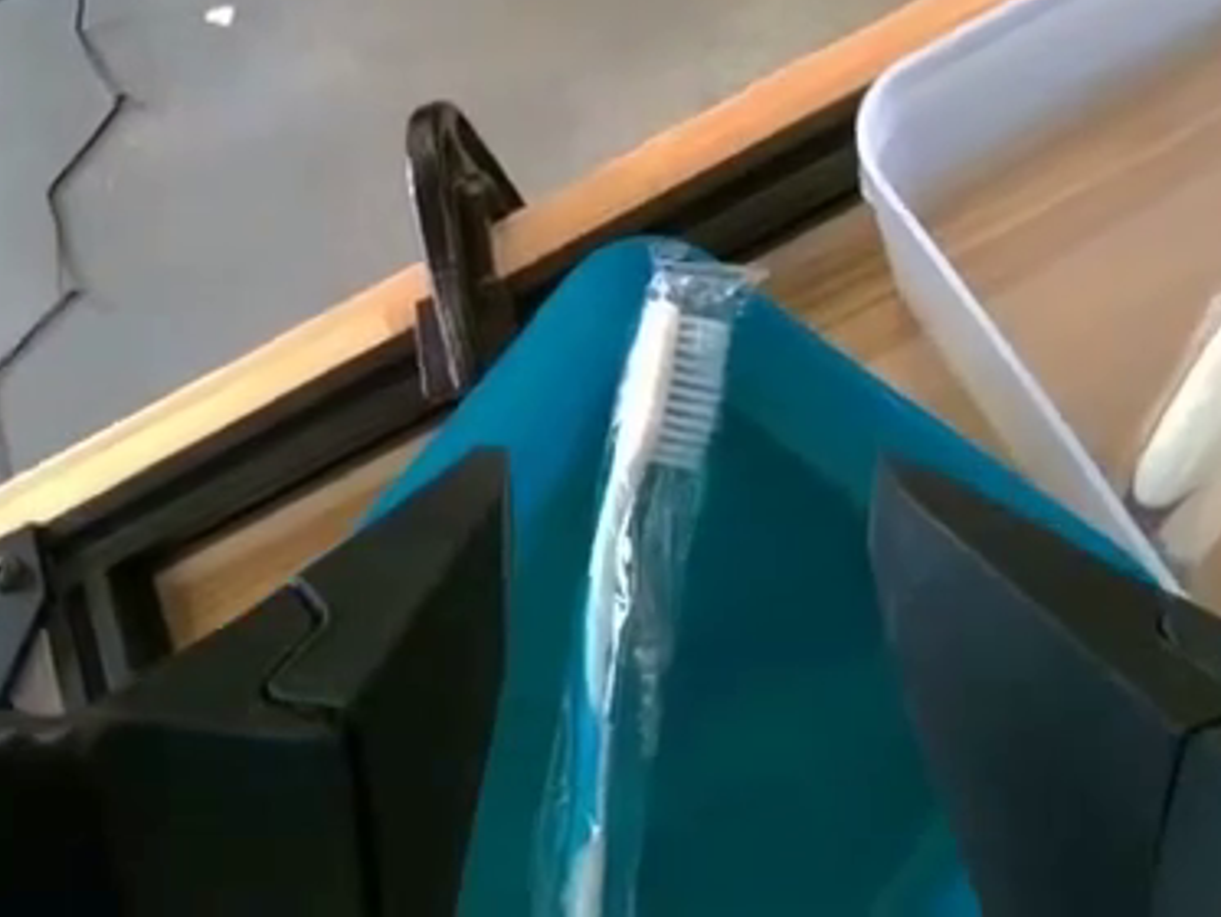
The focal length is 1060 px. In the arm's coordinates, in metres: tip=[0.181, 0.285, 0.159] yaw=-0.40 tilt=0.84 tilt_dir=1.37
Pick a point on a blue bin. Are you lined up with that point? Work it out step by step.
Blue bin: at (797, 823)
Spot straight below the gripper: (778, 704)
Offset right in the image ~ 0.002 m
Offset up in the image ~ -0.023 m
Image right, in the arm's axes = (cos(yaw), sin(yaw)) = (cos(-0.40), sin(-0.40)) = (0.921, -0.389)
Image up, in the arm's axes = (-sin(yaw), cos(yaw)) = (0.389, 0.921)
Move = offset right * image right + offset up * image up = 0.002 * (0.921, -0.389) + (-0.023) * (0.389, 0.921) = (-0.007, -0.022) m
Target = tip + move = (0.181, 0.285) + (-0.007, -0.022) = (0.174, 0.263) m
Length of the move = sqrt((-0.007)**2 + (-0.022)**2) = 0.023 m
Lined up (within 0.02 m)? 0.023 >= 0.02, so no
